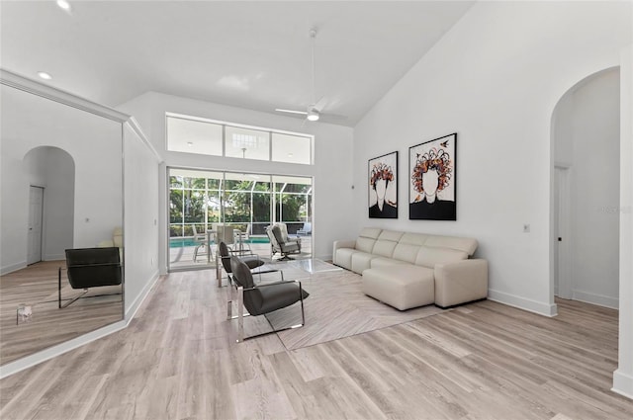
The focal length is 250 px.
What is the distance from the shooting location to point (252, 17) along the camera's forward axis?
3873 mm

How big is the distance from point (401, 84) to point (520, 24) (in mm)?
2387

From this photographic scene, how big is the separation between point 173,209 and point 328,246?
13.0 feet

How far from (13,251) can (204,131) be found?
4.17 metres

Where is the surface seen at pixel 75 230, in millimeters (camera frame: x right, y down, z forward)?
(-2651, 229, 2799)

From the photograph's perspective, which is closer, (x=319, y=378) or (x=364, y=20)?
(x=319, y=378)

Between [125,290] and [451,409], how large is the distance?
349 cm

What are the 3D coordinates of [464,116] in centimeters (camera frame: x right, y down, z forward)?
(253, -161, 435)

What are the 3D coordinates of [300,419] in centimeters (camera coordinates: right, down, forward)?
(-10, 133, 161)

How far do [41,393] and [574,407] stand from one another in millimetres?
3735

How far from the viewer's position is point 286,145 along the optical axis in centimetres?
677

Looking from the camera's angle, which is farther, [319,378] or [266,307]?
[266,307]

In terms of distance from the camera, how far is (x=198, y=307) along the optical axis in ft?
11.7

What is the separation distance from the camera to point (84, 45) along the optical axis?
3848mm

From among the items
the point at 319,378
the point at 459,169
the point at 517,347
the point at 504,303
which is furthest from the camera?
the point at 459,169

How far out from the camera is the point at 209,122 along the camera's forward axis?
5922mm

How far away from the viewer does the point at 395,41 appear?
4770 mm

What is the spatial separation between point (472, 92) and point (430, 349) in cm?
404

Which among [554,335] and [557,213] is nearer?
[554,335]

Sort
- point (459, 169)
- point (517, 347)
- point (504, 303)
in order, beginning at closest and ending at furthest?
point (517, 347), point (504, 303), point (459, 169)

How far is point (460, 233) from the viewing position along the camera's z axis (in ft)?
14.5

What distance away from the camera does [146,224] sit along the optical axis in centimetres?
422

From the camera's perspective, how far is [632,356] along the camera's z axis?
5.98 feet
